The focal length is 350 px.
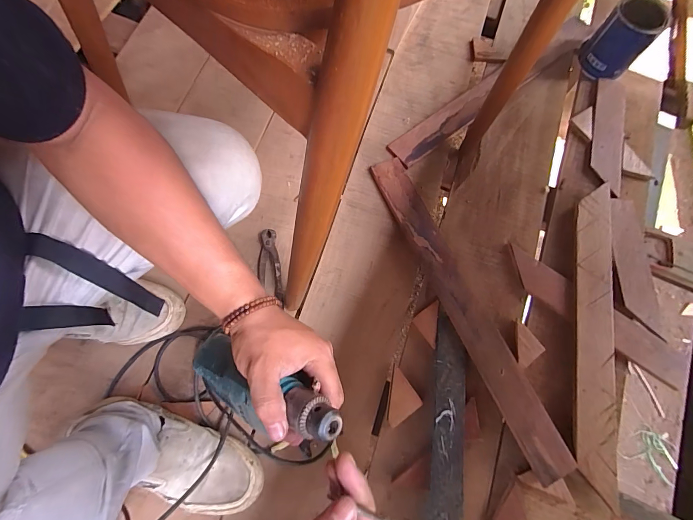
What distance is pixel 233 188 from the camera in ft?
1.264

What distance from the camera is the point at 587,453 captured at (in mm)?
540

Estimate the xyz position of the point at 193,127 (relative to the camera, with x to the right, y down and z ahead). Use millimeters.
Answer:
(-167, -144, 376)

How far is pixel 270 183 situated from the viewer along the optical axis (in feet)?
2.299

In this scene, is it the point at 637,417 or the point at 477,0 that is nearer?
the point at 477,0

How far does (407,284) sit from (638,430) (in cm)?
123.9

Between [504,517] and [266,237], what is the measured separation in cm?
59.9

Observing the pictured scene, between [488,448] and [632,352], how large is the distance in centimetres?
31.1

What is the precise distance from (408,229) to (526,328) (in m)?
0.273

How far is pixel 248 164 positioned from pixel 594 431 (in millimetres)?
654

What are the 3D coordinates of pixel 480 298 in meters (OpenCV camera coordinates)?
(0.241, 0.070, 0.623)

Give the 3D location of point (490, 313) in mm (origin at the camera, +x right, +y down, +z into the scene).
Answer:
(257, 96, 616)

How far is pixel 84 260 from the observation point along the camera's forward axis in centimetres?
34.5

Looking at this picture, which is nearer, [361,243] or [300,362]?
[300,362]

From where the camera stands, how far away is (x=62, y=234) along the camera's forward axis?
334 mm

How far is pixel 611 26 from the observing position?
0.701m

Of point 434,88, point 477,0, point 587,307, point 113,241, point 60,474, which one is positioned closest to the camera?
point 60,474

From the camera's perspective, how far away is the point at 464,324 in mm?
604

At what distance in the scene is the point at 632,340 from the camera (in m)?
0.610

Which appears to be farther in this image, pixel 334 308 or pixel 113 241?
pixel 334 308

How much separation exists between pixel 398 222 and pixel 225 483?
51.0cm

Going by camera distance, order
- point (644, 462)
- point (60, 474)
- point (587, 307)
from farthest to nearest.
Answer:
point (644, 462)
point (587, 307)
point (60, 474)

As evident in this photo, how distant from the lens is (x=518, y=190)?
700 millimetres
